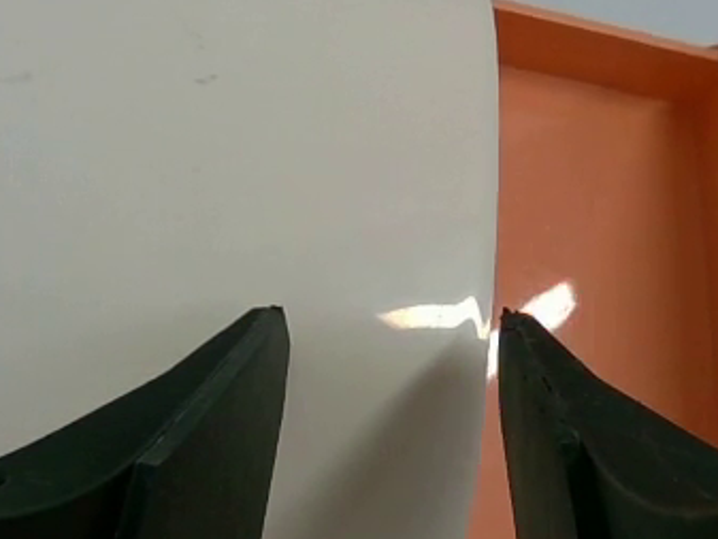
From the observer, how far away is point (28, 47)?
0.166 meters

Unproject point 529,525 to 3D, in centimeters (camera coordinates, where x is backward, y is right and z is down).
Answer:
(-11.4, 2.3, 3.5)

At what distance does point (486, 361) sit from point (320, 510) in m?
0.041

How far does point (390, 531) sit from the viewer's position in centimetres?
15.7

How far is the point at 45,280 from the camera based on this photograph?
0.497 ft

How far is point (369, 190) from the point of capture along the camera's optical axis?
0.165 meters

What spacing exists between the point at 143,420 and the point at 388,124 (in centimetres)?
9.4

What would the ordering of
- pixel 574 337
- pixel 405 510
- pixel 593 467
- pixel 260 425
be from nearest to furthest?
pixel 593 467 → pixel 260 425 → pixel 405 510 → pixel 574 337

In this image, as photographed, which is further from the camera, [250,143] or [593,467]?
[250,143]

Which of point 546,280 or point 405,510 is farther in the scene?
point 546,280

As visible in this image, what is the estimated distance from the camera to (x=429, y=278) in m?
0.161

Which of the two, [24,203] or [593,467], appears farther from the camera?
[24,203]

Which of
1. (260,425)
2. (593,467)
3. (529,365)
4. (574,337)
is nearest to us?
(593,467)

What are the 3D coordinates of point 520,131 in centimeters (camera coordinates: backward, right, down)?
(-26.2, 5.2, -4.4)

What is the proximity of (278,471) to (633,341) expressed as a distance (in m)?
0.134

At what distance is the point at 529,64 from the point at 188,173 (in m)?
0.147

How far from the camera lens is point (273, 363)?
14.5 centimetres

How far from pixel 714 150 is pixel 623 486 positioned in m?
0.222

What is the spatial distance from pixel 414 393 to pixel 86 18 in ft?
0.328

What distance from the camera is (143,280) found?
0.154 meters

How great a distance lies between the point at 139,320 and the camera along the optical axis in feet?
0.499

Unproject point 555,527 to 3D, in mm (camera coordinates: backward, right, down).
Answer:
(-93, 22, 29)

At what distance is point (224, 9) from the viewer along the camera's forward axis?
0.585 ft
